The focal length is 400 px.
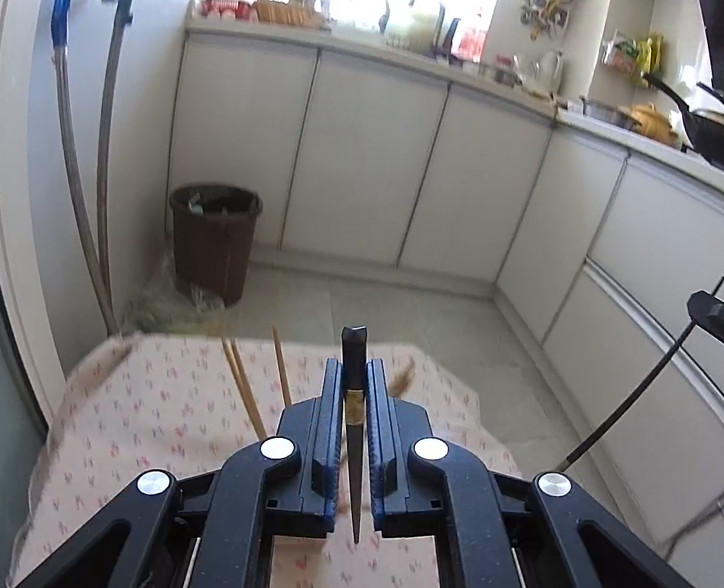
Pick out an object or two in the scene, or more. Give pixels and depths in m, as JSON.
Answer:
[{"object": "cherry-print tablecloth", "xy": [151, 434], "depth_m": 0.425}]

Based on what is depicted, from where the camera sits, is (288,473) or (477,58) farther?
(477,58)

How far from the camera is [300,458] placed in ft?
0.272

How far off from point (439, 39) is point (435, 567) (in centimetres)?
166.9

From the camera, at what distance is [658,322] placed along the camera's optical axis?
0.726 meters

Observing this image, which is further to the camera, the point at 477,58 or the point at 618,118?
the point at 477,58

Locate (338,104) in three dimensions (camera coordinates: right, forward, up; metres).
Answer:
(-0.068, 1.069, 0.553)

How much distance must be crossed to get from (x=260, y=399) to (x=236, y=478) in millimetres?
475

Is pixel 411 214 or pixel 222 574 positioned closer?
pixel 222 574

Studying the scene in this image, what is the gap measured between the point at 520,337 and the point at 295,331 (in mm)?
776

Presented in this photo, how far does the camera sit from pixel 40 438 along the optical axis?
366 millimetres

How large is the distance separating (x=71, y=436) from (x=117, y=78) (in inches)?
26.62

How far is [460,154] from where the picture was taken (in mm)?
1196

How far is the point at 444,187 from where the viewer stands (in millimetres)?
1250

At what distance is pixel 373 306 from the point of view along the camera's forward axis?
1.318m

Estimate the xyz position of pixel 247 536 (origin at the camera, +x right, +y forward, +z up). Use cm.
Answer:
(-1.9, 5.7, -4.2)

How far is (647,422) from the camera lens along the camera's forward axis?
2.316ft

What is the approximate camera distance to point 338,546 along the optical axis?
372 millimetres
